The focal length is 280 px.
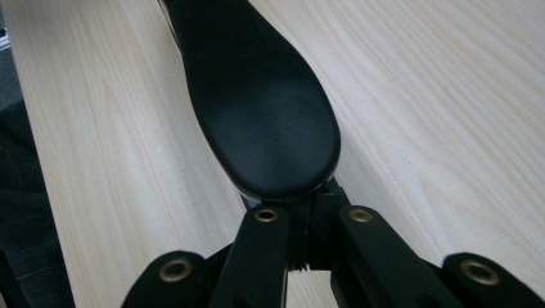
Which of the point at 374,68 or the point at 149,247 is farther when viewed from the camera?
the point at 374,68

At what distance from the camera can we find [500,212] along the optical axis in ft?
0.59

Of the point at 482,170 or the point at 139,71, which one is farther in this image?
the point at 139,71

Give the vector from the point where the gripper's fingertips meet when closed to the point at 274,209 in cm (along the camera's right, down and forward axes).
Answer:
(-0.8, 0.9, -3.6)

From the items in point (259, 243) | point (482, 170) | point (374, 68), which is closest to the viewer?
point (259, 243)

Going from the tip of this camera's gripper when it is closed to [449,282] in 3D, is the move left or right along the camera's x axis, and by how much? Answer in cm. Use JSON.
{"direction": "right", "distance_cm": 2.8}

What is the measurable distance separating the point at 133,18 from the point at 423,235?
296mm

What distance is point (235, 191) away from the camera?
19.8 centimetres

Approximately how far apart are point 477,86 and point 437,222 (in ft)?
0.35

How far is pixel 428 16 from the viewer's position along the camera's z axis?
0.23m

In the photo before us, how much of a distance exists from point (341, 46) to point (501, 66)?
4.73 inches

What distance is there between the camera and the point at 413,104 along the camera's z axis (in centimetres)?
20.6

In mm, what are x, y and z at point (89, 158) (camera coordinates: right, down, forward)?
(-142, 4, 216)

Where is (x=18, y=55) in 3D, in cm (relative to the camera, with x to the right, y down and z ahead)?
(-23.0, -8.9, 25.3)

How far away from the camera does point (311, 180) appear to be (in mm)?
86

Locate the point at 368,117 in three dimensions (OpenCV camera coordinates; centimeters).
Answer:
(7.1, -2.7, 20.6)

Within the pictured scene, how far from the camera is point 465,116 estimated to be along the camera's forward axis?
200 mm

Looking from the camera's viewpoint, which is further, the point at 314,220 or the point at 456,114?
the point at 456,114

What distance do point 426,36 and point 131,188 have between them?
25.7 centimetres

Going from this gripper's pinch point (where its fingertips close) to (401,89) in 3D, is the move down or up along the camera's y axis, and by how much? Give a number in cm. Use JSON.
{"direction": "up", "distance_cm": 5.5}

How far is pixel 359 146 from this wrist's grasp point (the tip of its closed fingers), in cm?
10.3

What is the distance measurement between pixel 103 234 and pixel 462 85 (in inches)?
11.15

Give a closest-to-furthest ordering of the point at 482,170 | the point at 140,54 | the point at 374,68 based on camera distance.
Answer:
the point at 482,170, the point at 374,68, the point at 140,54

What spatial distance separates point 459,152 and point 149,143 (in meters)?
0.23

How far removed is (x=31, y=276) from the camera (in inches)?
7.58

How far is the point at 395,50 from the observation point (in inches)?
8.70

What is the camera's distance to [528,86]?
202 mm
